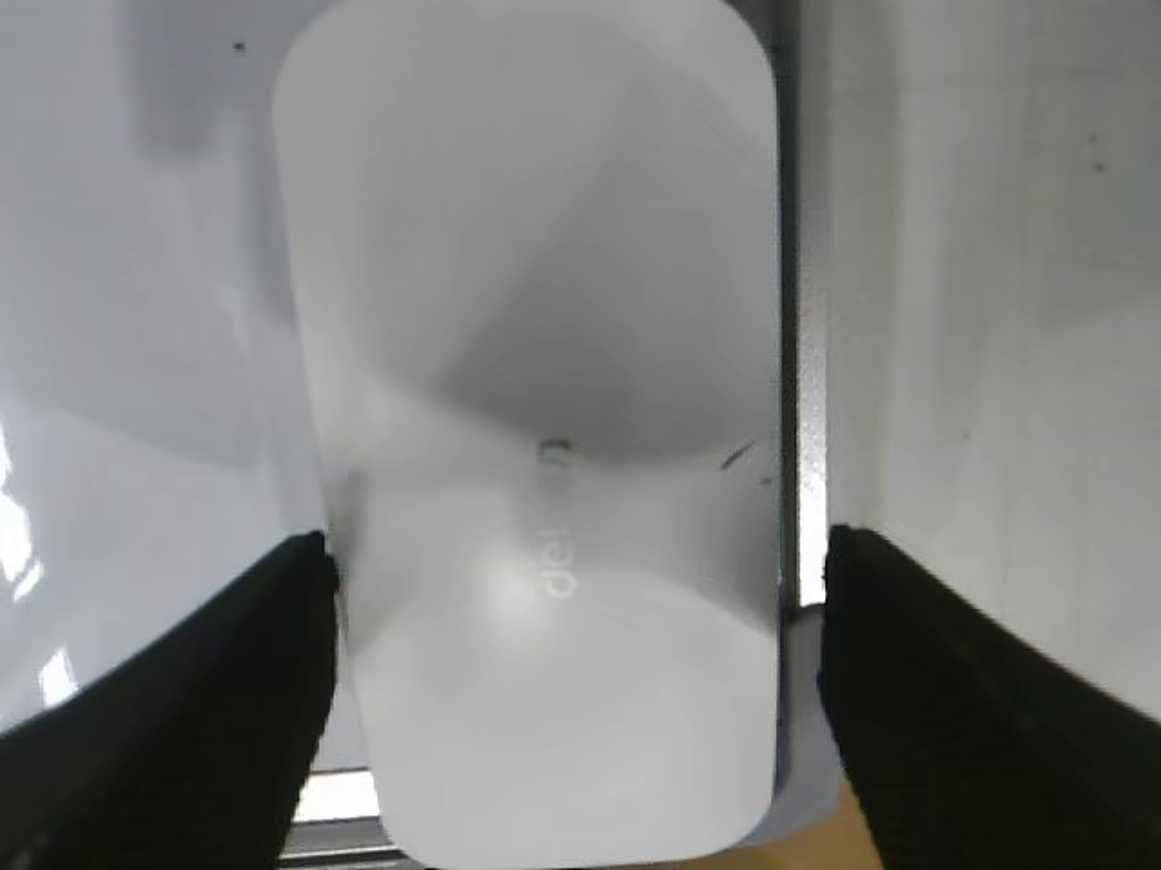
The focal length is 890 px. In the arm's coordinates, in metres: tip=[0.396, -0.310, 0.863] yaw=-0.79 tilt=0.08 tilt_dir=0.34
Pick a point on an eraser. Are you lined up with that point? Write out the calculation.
Eraser: pixel (536, 415)
Going straight down, the gripper lands at: (576, 588)
Gap right in the picture ≈ -0.004 m
Gap up in the picture ≈ 0.025 m
Picture right, in the arm's axes = (cos(yaw), sin(yaw)) = (cos(-0.79), sin(-0.79)) = (0.704, -0.710)
Picture up, in the arm's axes = (-sin(yaw), cos(yaw)) = (0.710, 0.704)
Move = gap right · picture right + gap up · picture up = -0.004 · (0.704, -0.710) + 0.025 · (0.710, 0.704) = (0.015, 0.020) m
Target = tip + move = (0.396, -0.310) + (0.015, 0.020) = (0.411, -0.290) m
Distance to move = √(0.015² + 0.020²) = 0.025 m
Lined up (within 0.02 m)? 0.025 ≥ 0.02, so no
